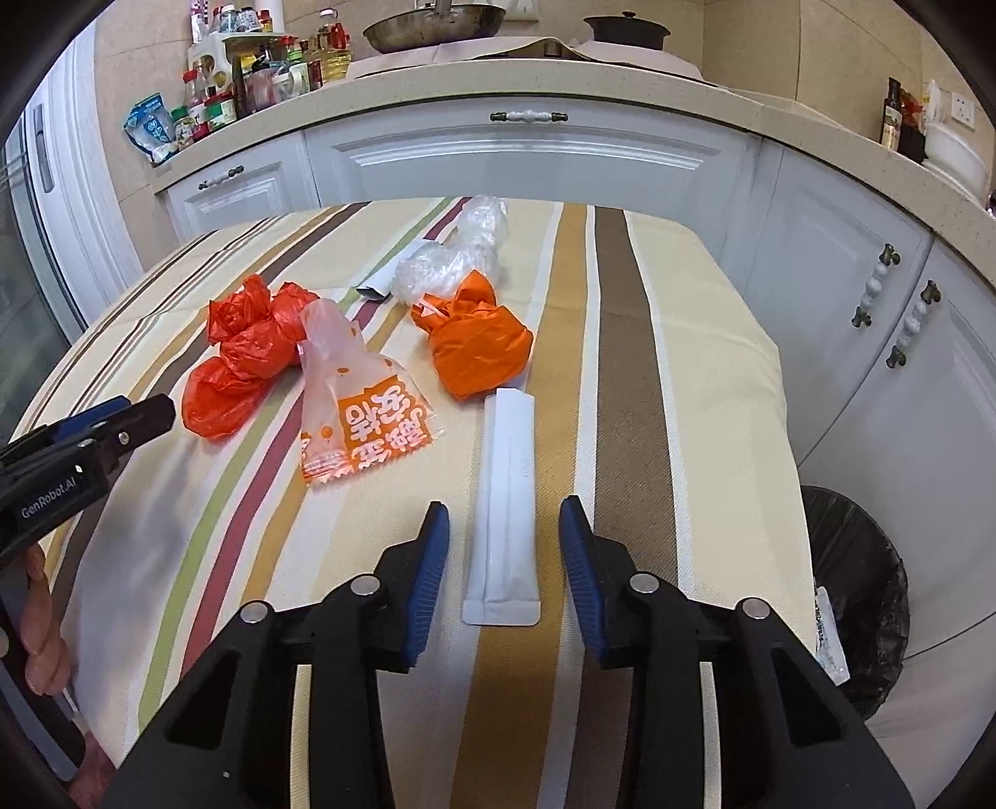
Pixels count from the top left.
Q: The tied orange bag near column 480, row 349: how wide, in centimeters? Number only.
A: 3.6
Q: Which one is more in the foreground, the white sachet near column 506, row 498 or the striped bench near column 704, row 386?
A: white sachet
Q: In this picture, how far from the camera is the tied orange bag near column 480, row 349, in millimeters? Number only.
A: 143
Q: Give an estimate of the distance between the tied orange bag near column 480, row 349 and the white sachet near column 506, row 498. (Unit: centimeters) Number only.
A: 5.7
